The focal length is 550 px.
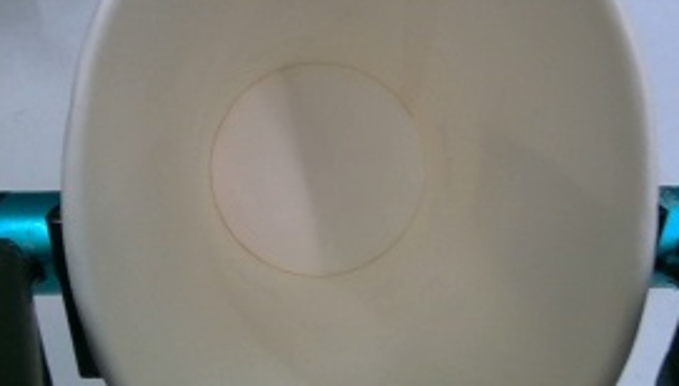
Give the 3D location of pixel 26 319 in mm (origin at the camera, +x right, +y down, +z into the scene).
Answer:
(-33, 13, 54)

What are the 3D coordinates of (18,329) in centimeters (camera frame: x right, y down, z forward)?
(-3.2, 1.4, 5.2)

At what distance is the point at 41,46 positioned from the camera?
262 mm

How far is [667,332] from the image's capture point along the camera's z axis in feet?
0.726

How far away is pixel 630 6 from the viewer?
31.0 cm

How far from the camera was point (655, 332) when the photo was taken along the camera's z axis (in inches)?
8.69

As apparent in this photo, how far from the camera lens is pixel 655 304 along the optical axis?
22.6 cm

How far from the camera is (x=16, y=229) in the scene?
70 mm

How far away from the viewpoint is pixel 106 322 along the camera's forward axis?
0.061 metres

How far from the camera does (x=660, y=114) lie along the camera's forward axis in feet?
0.901

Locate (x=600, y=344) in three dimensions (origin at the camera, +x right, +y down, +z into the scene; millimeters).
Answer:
(32, 19, 71)

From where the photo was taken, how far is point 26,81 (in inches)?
9.88
